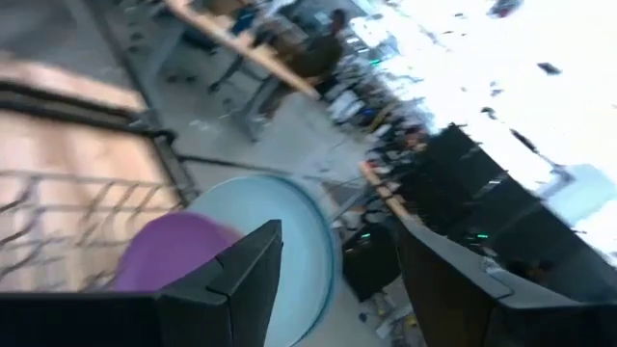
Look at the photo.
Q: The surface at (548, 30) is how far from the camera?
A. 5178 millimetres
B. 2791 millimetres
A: B. 2791 millimetres
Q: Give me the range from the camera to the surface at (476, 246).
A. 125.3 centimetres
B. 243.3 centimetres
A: B. 243.3 centimetres
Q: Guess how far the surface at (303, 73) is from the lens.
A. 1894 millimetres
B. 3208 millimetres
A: B. 3208 millimetres
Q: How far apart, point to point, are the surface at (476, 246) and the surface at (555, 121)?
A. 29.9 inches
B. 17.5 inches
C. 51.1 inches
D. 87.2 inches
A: C. 51.1 inches
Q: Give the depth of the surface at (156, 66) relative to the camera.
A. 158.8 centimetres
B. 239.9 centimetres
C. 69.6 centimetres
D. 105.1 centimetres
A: B. 239.9 centimetres
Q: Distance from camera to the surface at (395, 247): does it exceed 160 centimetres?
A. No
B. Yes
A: B. Yes
